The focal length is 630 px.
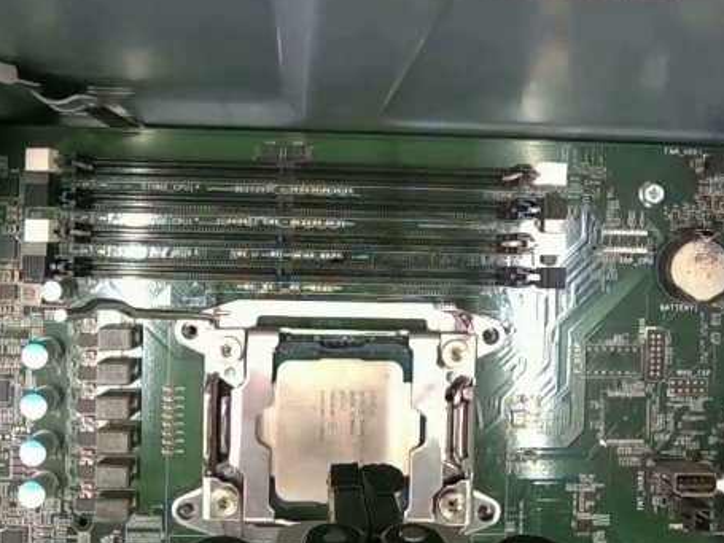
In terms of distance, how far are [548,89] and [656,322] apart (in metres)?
0.095

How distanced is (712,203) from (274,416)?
0.156 meters

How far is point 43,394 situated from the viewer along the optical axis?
0.184m

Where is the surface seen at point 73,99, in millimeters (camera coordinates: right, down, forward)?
(-80, -48, 168)

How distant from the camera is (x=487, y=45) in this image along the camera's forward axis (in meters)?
0.125

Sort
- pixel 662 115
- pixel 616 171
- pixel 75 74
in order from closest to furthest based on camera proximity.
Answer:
pixel 75 74 < pixel 662 115 < pixel 616 171

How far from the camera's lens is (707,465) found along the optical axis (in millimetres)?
206

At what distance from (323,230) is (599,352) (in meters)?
0.097

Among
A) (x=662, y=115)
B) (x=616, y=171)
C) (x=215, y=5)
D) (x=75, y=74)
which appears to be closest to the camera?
(x=215, y=5)

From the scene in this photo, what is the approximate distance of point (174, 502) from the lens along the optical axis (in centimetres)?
19.4

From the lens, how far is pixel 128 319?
0.191 meters

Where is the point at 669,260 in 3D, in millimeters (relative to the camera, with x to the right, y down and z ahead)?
(97, -4, 205)

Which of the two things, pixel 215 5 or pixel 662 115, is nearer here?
pixel 215 5

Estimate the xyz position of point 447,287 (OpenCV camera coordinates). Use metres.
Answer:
(0.027, 0.005, 0.201)

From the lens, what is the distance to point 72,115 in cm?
18.2

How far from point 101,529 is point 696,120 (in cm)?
21.6

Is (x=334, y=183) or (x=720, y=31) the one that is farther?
(x=334, y=183)

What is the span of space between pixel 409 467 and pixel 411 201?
8.1 centimetres

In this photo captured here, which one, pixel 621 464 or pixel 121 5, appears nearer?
pixel 121 5

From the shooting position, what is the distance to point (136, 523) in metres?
0.193

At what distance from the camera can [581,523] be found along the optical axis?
0.682 ft

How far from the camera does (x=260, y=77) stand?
152 mm

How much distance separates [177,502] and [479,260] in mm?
120
